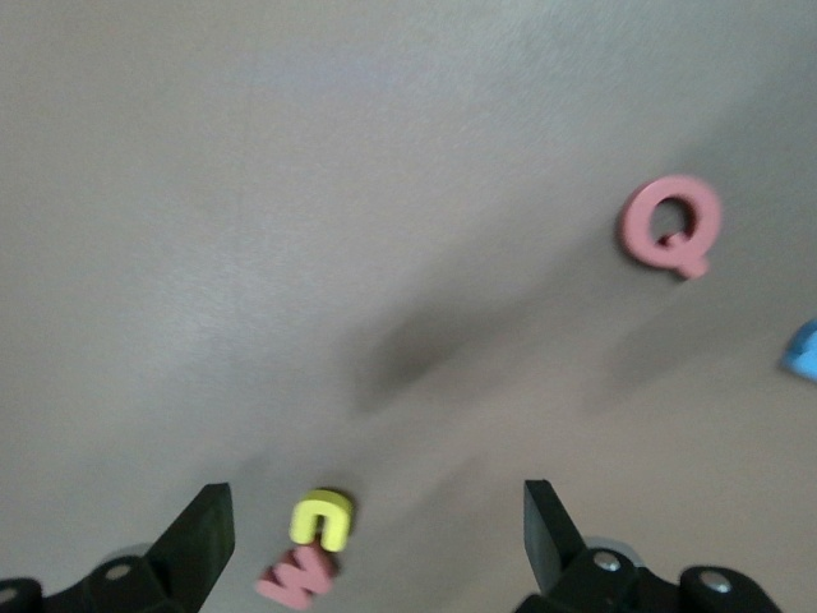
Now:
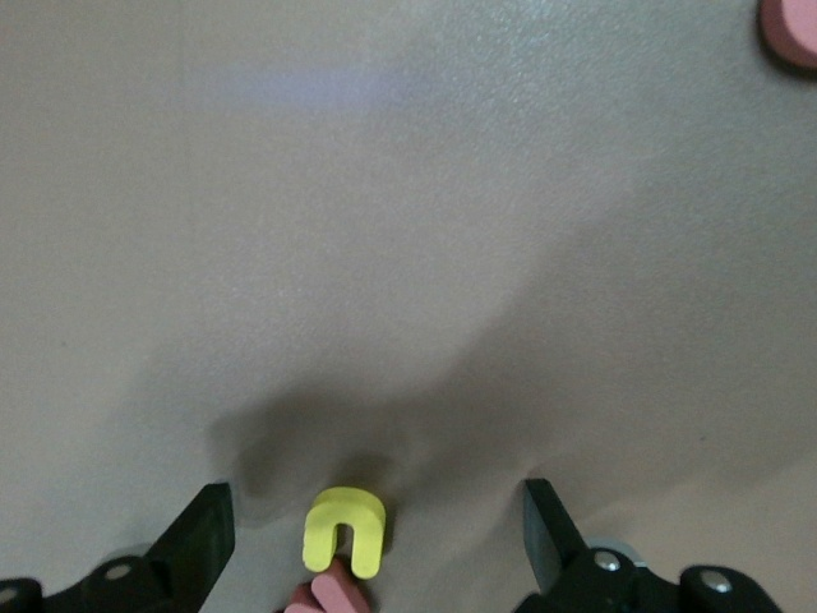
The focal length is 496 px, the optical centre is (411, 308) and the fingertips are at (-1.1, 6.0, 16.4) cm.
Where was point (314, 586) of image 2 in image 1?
[296, 553]
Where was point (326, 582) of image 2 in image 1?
[304, 551]
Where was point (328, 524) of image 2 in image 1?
[308, 514]
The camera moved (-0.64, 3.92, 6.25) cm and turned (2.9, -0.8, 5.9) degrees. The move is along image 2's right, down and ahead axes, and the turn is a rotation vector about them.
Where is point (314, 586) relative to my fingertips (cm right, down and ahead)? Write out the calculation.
In image 1: (296, 553)
Lens distortion: small
Corrected for the turn = (296, 553) rotated by (-2.9, 0.8, -5.9) degrees = (328, 595)
Shift in x = 328 - 314 = 14 px
Pixels from centre = 328 - 411 = -83 px
Depth = (focal length · move right - pixels from centre · move ahead) / shift = (496 · (-0.64) - (-83) · 6.25) / 14 = (-317.44 - (-518.75)) / 14 = 201.31 / 14 = 14.4 cm
Right of the camera = (x - centre x) · depth / focal length = (314 - 411) · 14.4 / 496 = -2.8 cm
Down from the camera = (y - centre y) · depth / focal length = (586 - 308) · 14.4 / 496 = 8.1 cm
Offset = (right, down, depth) - fingertips = (-2.8, 8.1, 14.4) - (-1.1, 6.0, 16.4) = (-1.7, 2.1, -2.0) cm
Between the fingers? no
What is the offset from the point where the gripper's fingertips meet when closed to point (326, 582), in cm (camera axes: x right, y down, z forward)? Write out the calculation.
In image 1: (304, 551)
Lens distortion: small
Corrected for the turn = (304, 551) rotated by (-2.9, 0.8, -5.9) degrees = (336, 592)
Shift in x = 336 - 326 = 10 px
Pixels from centre = 336 - 411 = -75 px
Depth = (focal length · move right - pixels from centre · move ahead) / shift = (496 · (-0.64) - (-75) · 6.25) / 10 = (-317.44 - (-468.75)) / 10 = 151.31 / 10 = 15.1 cm
Right of the camera = (x - centre x) · depth / focal length = (326 - 411) · 15.1 / 496 = -2.6 cm
Down from the camera = (y - centre y) · depth / focal length = (582 - 308) · 15.1 / 496 = 8.3 cm
Offset = (right, down, depth) - fingertips = (-2.6, 8.3, 15.1) - (-1.1, 6.0, 16.4) = (-1.5, 2.3, -1.3) cm
Between the fingers? no
